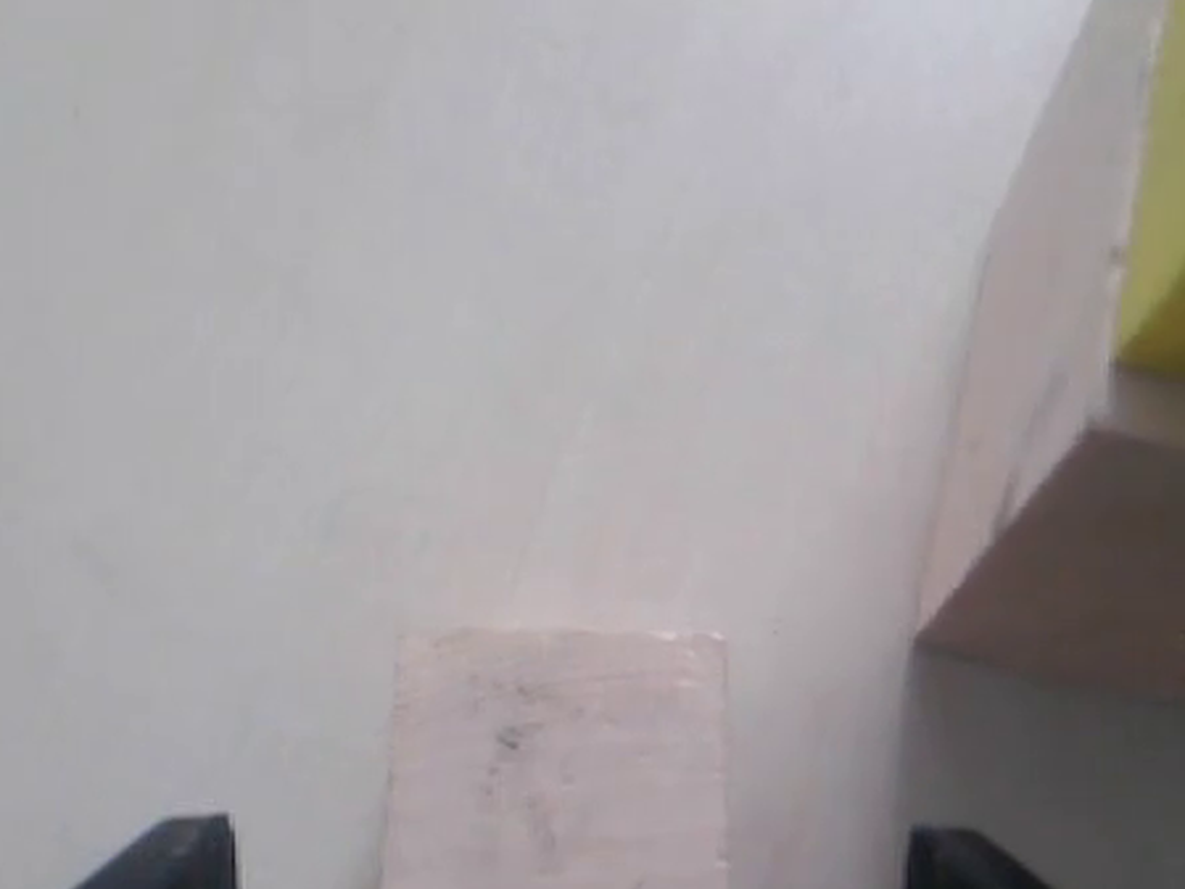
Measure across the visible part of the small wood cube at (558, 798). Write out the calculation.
Real span ≈ 3.9 cm
Edge pixels: (389, 795), (724, 802)
Span in the image = sqrt((724 - 389)^2 + (802 - 795)^2) = 335 px
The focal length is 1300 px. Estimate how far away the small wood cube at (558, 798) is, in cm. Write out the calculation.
Depth = focal length * real span / span in the image = 1300 * 3.9 / 335 = 15.1 cm
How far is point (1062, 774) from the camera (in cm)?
18.7
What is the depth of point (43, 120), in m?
0.24
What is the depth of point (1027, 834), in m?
0.18
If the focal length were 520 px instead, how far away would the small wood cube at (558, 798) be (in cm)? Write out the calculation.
Depth = focal length * real span / span in the image = 520 * 3.9 / 335 = 6.1 cm
